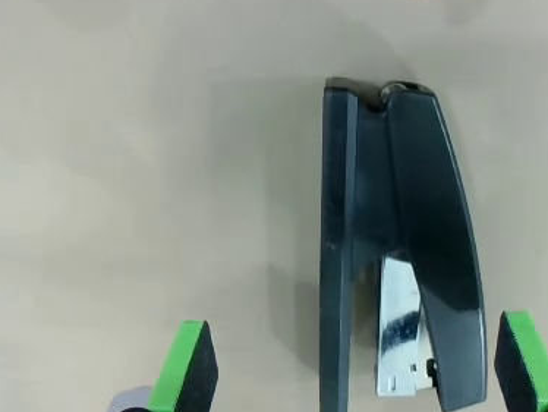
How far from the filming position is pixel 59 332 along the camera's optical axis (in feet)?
0.740

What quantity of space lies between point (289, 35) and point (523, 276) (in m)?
0.120

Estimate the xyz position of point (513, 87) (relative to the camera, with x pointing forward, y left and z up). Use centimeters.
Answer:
(15.9, -7.8, 3.9)

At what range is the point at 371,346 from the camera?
7.81 inches

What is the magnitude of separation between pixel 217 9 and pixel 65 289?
0.434 ft

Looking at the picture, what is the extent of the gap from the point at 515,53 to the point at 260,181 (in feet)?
0.318

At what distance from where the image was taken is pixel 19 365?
23.9cm

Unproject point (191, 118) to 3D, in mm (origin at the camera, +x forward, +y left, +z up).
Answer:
(183, 29, 30)

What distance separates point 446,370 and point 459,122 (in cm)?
8.3

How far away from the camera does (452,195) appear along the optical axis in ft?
0.483

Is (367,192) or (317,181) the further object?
(317,181)

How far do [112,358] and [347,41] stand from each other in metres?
0.165

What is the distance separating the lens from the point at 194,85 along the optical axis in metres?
0.179

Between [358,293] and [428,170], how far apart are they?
2.22 inches

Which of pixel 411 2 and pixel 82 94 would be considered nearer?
pixel 411 2

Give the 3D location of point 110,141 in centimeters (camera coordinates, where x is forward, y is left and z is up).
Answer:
(19.1, 6.1, 2.3)

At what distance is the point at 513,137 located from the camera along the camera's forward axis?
0.540 feet

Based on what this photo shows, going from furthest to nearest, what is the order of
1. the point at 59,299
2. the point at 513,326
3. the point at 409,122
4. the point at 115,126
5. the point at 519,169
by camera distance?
1. the point at 59,299
2. the point at 115,126
3. the point at 519,169
4. the point at 409,122
5. the point at 513,326

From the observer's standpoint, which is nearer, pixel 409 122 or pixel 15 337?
pixel 409 122

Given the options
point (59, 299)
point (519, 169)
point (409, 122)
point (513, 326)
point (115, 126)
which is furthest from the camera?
point (59, 299)

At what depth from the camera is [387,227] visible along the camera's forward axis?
15.6 cm

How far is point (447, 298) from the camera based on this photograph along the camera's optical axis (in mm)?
158

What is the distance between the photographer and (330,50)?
0.167 m
